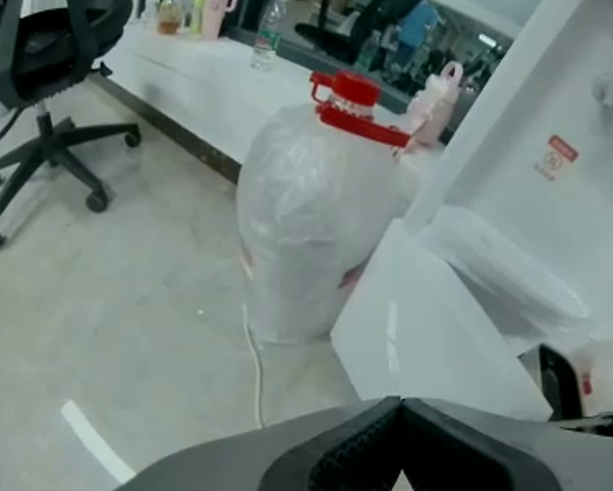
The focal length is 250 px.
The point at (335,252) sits 0.362 metres from the camera.
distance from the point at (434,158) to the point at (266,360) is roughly 0.603 metres
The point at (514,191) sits 0.205 metres from the camera.
